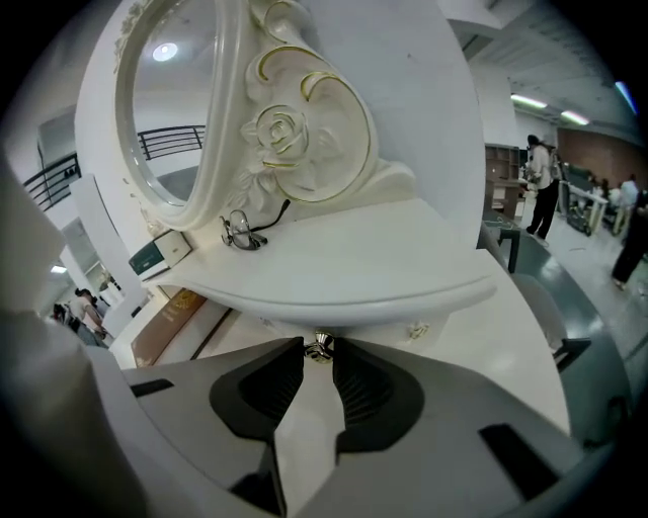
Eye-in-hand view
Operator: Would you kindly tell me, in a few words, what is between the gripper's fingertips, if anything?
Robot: A small shiny metal knob
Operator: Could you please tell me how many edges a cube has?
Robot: A cube has 12 edges.
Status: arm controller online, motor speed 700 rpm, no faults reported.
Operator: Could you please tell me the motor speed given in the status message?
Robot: The motor speed is 700 rpm.
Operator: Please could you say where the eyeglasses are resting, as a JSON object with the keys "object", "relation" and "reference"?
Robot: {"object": "eyeglasses", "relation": "on", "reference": "white tabletop"}
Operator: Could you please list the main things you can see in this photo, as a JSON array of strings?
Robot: ["white dressing table", "mirror", "eyeglasses", "small green and white box", "brown box-like object", "metal knob", "black gripper fingers", "people in the background"]
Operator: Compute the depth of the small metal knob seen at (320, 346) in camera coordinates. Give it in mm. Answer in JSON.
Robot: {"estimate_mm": 98}
